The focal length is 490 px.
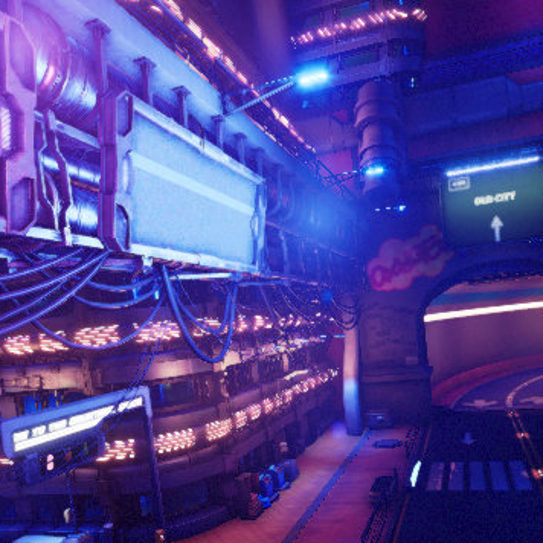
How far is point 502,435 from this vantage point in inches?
1176

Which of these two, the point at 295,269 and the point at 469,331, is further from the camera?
the point at 469,331

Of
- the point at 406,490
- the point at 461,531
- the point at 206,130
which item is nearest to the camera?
the point at 206,130

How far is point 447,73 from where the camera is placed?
4716 centimetres

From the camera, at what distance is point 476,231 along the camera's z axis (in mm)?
35266

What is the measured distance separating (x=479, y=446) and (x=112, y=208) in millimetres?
27065

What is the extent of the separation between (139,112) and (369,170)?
49.2 feet

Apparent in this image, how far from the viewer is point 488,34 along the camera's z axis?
153 ft

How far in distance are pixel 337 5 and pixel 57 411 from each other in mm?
50074

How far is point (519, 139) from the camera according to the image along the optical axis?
37211 millimetres

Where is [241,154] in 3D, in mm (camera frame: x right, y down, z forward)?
(-832, -3661, 17197)

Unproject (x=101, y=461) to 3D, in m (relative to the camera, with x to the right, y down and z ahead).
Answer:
(-7.05, 8.08, 20.49)

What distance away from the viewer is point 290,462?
1028 inches

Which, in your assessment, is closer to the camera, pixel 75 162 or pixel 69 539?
pixel 75 162

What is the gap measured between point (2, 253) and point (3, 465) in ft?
50.4

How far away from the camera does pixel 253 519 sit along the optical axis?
2094 cm

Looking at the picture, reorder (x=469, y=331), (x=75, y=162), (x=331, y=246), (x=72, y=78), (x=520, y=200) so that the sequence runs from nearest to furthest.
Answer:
(x=72, y=78), (x=75, y=162), (x=331, y=246), (x=520, y=200), (x=469, y=331)

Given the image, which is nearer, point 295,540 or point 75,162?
point 75,162

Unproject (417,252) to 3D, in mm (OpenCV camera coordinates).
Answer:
(11415, -1318, 37382)

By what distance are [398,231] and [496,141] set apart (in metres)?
10.1

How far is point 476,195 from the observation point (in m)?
35.5

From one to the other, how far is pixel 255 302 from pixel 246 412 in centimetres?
668

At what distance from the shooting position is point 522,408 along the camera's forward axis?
3680cm
